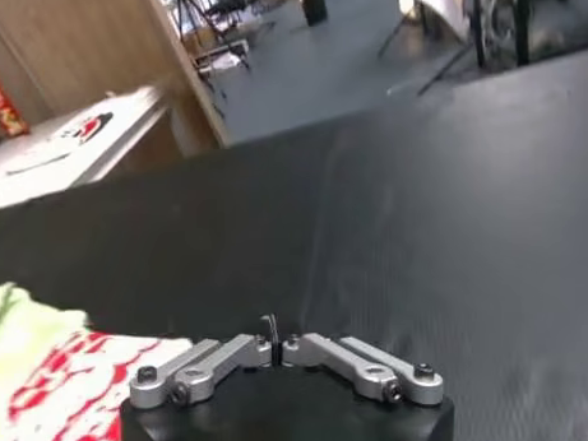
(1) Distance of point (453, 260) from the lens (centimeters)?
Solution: 25.8cm
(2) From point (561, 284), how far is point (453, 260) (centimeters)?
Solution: 5.4cm
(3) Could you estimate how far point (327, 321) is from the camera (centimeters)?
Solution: 25.2cm
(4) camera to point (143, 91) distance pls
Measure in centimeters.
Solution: 98.9cm
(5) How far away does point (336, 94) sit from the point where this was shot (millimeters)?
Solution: 2754mm
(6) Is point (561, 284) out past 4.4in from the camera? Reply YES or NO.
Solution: YES
